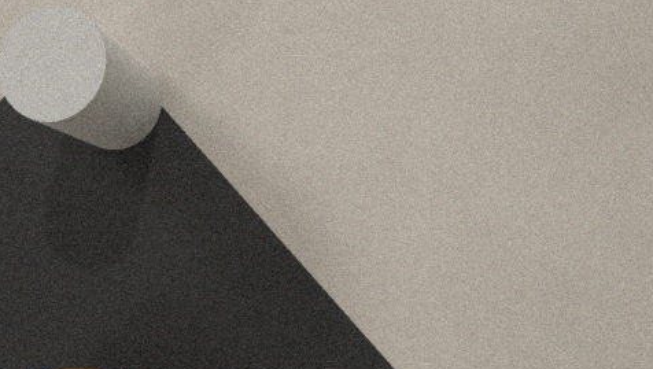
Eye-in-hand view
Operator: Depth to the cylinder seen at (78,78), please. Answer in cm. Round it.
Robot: Approx. 17 cm
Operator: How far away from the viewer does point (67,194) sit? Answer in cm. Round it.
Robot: Approx. 21 cm
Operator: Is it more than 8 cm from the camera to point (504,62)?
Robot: Yes
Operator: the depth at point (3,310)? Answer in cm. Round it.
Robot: Approx. 20 cm
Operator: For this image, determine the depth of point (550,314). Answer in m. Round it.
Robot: Approx. 0.19 m
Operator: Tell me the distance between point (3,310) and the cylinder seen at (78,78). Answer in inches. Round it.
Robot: Approx. 3 in
